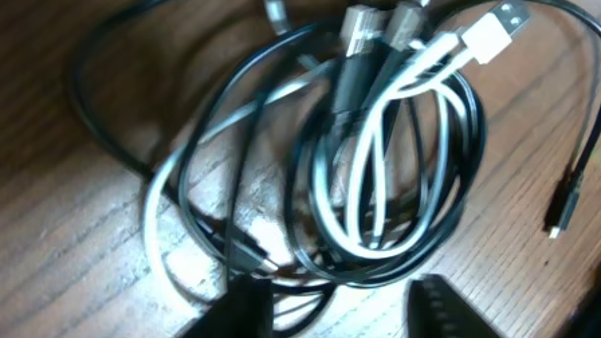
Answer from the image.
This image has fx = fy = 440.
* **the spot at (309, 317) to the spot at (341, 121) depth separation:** 33 millimeters
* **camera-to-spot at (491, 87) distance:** 184 millimeters
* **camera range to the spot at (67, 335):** 144 millimeters
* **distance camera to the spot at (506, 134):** 194 millimeters
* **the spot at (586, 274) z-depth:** 243 millimeters
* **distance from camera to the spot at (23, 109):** 124 millimeters
